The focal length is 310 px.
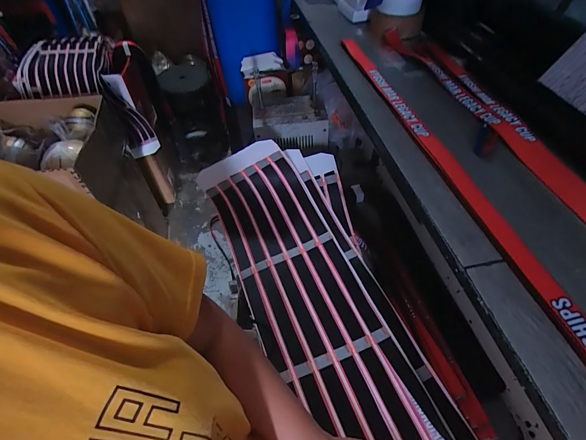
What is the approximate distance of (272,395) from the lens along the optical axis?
0.389 m

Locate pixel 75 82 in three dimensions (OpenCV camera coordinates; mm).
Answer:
(-942, -595, 1358)

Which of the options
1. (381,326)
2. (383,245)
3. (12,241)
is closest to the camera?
(12,241)

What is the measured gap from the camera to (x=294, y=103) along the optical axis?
0.779 m

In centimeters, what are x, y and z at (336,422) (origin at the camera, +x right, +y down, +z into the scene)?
(6.4, 29.3, 45.3)

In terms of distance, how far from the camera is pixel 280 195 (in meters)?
0.709

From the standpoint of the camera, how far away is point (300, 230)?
672mm

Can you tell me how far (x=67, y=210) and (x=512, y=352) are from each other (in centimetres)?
34.1

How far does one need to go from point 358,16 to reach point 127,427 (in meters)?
0.767

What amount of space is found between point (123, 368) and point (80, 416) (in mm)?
29

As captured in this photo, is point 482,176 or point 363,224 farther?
point 363,224

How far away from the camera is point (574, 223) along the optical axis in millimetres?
329

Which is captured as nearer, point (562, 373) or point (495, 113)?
point (562, 373)

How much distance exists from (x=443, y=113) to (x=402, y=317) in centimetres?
33.0

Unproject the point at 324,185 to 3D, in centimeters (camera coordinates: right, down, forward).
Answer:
(7.3, -8.0, 72.5)

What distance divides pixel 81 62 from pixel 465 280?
1763mm

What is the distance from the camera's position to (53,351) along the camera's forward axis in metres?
0.168

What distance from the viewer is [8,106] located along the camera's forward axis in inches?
49.66

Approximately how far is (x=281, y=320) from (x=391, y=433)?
255mm

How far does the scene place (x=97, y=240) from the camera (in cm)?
21.8

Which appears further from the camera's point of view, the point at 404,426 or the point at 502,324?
the point at 404,426

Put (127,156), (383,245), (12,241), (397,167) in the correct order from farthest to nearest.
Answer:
(127,156) > (383,245) > (397,167) > (12,241)

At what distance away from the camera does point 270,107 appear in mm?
769
